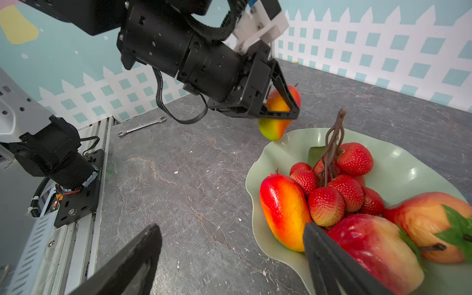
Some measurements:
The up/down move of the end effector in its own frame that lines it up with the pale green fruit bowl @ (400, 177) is 1.9 inches down.
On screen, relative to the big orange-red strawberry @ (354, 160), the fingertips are lower.
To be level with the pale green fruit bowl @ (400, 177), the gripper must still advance 4.2 inches.
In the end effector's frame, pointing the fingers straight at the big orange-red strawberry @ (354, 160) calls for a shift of 6.0 inches right and 0.9 inches down.
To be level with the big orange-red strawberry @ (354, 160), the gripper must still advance 4.2 inches.
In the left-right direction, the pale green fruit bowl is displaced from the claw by 8.8 inches right.
